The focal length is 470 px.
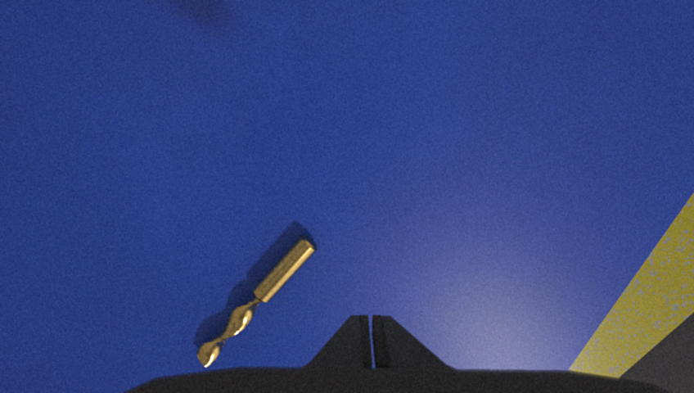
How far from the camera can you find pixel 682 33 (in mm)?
187

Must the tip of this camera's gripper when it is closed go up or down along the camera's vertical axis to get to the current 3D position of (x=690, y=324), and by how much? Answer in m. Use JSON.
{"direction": "down", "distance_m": 0.239}

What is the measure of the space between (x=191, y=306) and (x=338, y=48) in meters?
0.13

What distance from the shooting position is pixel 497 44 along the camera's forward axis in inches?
7.30

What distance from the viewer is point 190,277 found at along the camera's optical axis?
205mm

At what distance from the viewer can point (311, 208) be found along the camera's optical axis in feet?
0.65

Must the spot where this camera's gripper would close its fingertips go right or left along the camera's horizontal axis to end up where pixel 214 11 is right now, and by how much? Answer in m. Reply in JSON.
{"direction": "left", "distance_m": 0.056}

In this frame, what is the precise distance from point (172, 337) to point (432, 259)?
12.2cm

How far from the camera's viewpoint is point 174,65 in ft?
0.60

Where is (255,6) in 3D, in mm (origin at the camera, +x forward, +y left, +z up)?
(178, 35, 72)

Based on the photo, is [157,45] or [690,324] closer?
[157,45]

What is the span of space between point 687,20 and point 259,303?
0.21 m

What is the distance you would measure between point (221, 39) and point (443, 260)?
0.13 m

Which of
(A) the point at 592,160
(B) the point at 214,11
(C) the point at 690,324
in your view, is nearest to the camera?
(B) the point at 214,11

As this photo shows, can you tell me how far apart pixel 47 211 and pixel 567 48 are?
0.22 meters

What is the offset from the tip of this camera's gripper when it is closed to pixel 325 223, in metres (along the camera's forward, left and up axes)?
(0.087, 0.015, 0.020)

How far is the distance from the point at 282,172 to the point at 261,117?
0.02 m

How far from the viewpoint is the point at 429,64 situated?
18.6 cm

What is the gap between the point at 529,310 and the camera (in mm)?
216

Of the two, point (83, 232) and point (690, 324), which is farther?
point (690, 324)

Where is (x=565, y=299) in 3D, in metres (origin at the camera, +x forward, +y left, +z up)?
(0.215, -0.101, -0.047)

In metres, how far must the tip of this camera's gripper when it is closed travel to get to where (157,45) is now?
0.14

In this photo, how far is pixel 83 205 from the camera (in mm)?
195

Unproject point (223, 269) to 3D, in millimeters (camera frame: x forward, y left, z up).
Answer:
(204, 54, -32)

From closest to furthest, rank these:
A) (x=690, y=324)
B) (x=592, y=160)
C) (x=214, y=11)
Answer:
1. (x=214, y=11)
2. (x=592, y=160)
3. (x=690, y=324)

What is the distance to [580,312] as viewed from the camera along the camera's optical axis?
0.22 meters
